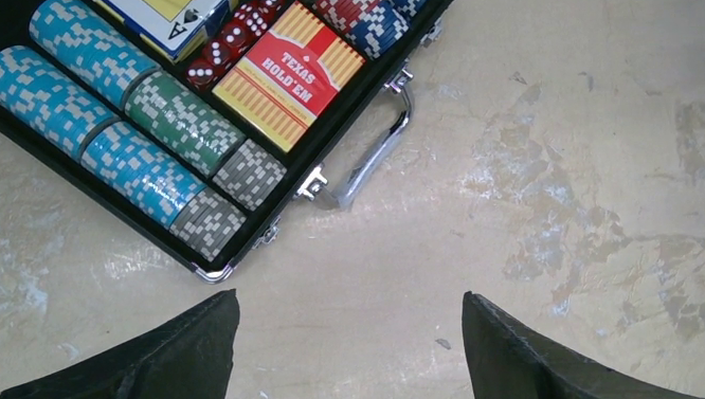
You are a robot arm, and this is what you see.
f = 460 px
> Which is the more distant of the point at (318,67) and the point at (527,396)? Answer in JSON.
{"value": "point at (318,67)"}
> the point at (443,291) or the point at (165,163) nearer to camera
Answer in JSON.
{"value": "point at (165,163)"}
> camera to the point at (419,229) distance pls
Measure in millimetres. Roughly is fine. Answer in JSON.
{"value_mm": 370}
